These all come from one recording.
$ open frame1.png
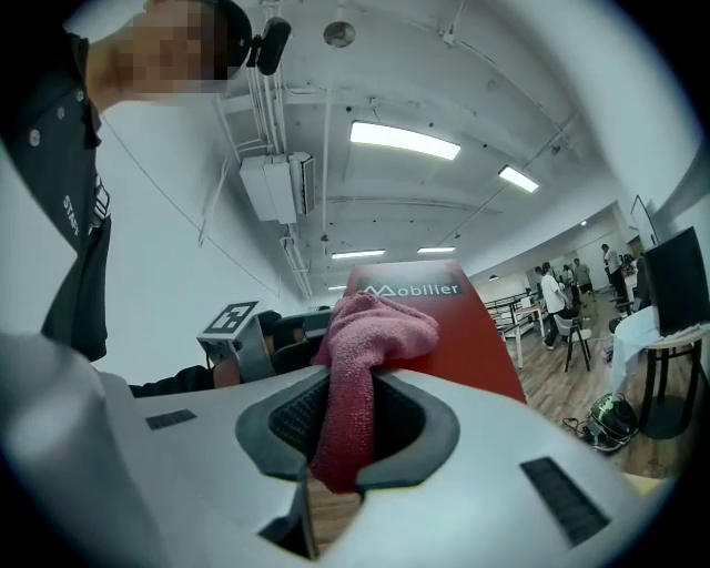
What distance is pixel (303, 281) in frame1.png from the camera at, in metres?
4.68 meters.
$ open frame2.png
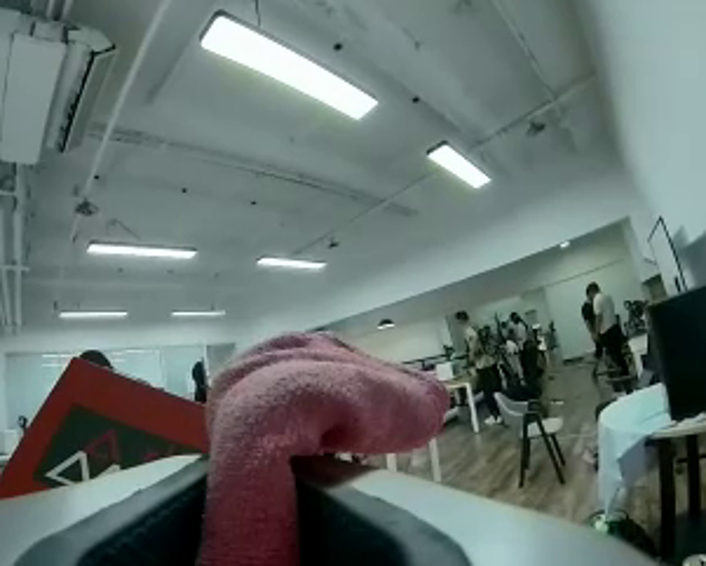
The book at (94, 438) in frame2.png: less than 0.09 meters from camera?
No.
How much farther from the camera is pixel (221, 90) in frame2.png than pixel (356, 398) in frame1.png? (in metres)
2.28 meters.
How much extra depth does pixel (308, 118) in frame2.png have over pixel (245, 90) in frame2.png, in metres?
0.53 meters.
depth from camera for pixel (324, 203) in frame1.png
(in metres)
2.16 meters.
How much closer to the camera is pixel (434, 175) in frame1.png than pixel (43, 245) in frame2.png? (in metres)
1.22 meters.
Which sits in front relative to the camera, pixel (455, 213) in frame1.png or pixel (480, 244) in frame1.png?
Pixel (455, 213) in frame1.png.
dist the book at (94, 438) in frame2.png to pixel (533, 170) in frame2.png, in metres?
5.38 meters.
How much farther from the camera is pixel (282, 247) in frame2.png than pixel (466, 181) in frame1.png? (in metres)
3.11 meters.
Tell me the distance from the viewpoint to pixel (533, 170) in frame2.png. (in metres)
4.62 meters.
